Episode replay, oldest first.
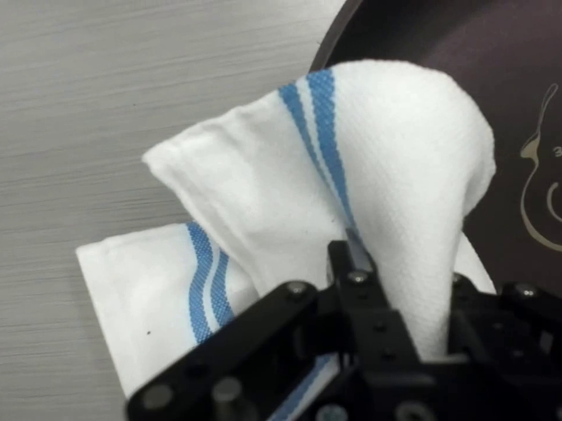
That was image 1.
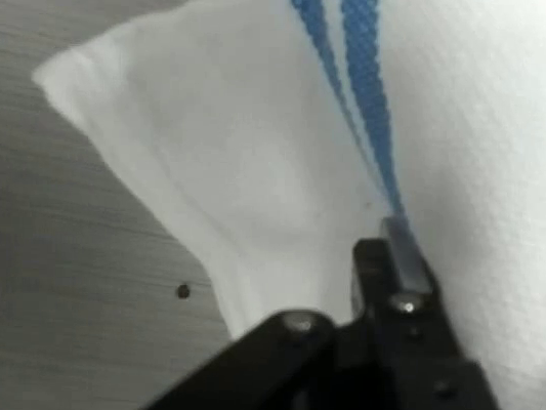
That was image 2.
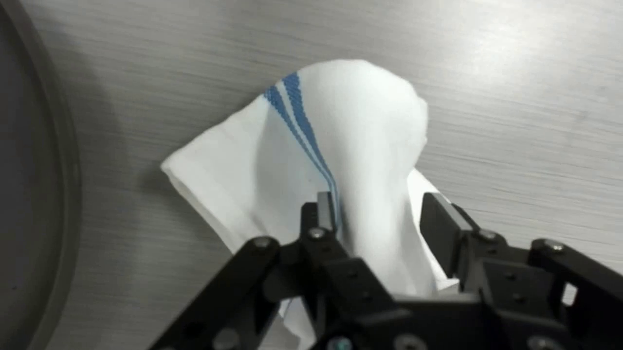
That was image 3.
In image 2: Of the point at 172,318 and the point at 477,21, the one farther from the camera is the point at 172,318.
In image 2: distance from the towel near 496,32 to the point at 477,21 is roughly 4 millimeters
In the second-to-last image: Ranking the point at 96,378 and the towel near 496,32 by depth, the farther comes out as the point at 96,378.
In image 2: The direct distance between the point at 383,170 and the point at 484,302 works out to 36 millimeters.
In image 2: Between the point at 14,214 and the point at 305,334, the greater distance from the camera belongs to the point at 14,214.
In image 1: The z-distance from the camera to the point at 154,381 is 87 millimeters.
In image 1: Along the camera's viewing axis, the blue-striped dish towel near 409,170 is 127 millimeters out.
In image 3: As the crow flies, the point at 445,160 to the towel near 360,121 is 99 millimeters.
